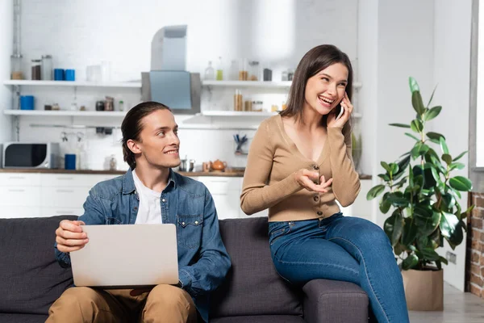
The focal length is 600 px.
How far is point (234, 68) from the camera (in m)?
6.340
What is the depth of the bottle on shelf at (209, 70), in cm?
634.8
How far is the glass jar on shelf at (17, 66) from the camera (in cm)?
635.5
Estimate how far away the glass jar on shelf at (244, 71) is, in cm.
627.7
